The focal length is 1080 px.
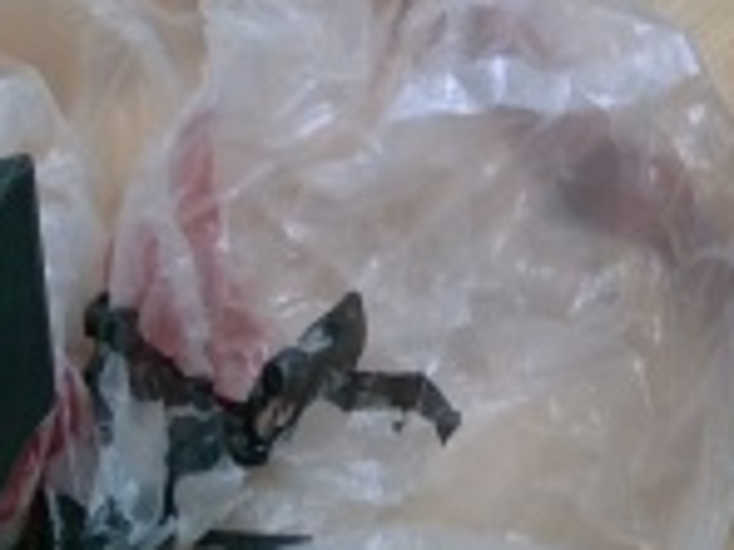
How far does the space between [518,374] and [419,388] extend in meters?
0.021

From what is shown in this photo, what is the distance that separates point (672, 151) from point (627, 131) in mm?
10

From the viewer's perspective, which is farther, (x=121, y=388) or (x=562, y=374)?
(x=562, y=374)

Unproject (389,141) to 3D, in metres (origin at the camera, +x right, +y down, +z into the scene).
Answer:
(0.005, -0.030, 0.235)

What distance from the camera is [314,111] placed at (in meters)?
0.240

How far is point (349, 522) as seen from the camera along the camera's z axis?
0.217m

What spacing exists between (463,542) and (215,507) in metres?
0.046

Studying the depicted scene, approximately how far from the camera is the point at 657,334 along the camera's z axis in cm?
23.1

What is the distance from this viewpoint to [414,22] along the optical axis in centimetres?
24.7

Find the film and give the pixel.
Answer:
[171, 52]

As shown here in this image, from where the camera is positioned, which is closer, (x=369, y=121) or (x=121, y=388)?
(x=121, y=388)

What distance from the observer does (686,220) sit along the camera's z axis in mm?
229

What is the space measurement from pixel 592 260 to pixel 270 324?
0.235ft

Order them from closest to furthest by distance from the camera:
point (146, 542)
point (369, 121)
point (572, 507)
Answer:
point (146, 542)
point (572, 507)
point (369, 121)

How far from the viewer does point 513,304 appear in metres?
0.235

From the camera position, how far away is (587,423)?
0.224 meters

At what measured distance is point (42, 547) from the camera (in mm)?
191

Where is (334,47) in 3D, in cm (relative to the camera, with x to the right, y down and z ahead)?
(-0.7, -5.3, 24.8)
